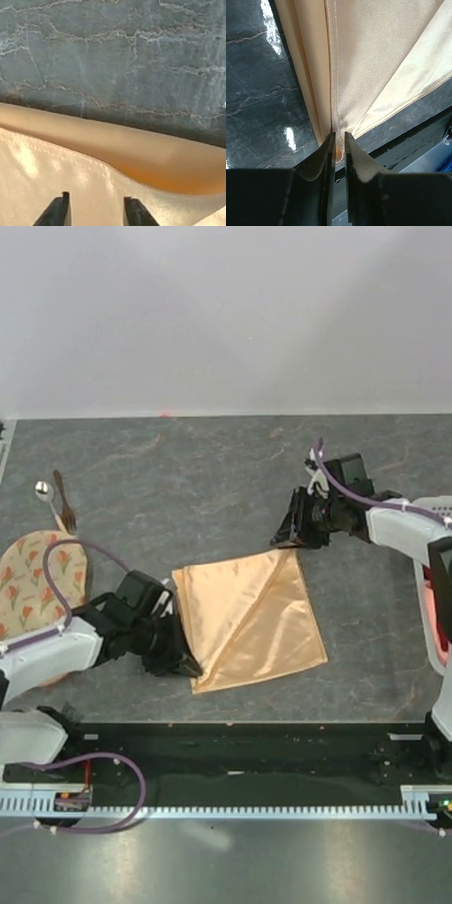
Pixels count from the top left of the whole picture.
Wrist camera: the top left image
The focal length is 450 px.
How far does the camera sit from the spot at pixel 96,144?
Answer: The camera is 20.4cm from the spot at pixel 96,144.
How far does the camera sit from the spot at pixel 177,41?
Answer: 17.6cm.
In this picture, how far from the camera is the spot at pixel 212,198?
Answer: I'd estimate 16.7cm.
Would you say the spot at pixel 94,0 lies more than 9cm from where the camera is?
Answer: Yes
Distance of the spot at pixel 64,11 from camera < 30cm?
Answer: Yes
